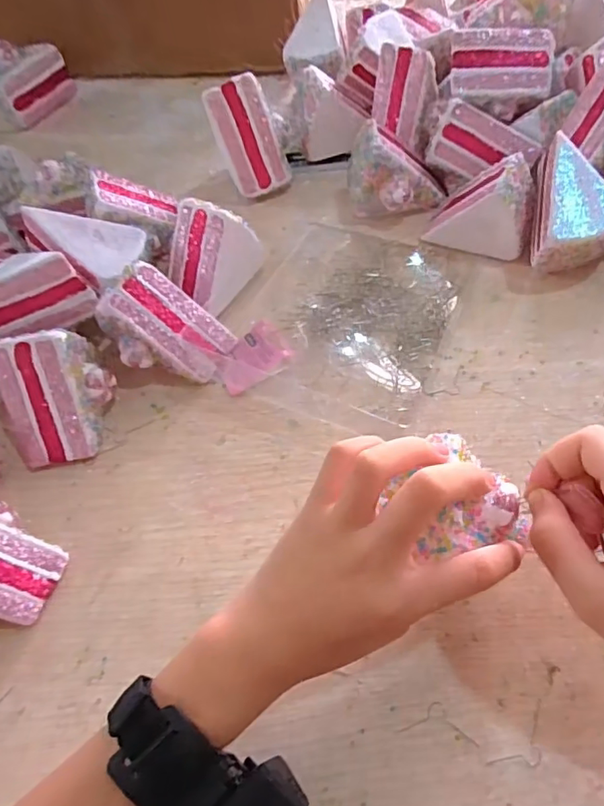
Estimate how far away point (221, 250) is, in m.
0.387
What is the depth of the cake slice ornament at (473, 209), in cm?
42.8
